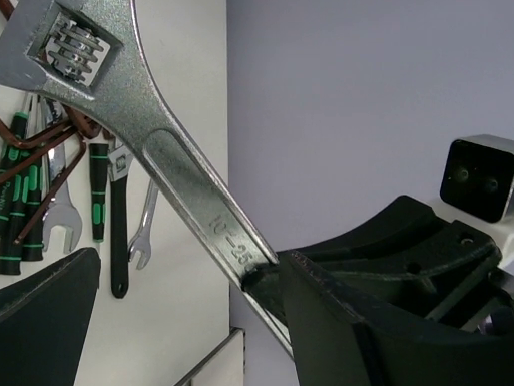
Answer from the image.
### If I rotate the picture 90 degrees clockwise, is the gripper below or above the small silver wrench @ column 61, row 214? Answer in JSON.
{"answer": "below"}

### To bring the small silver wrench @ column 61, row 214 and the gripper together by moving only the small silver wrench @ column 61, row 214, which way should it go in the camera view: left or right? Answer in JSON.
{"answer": "right"}

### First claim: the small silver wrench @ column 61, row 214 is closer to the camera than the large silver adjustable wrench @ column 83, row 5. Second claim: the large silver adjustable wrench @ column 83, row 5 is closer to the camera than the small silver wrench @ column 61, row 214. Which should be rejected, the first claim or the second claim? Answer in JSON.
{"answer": "the first claim"}

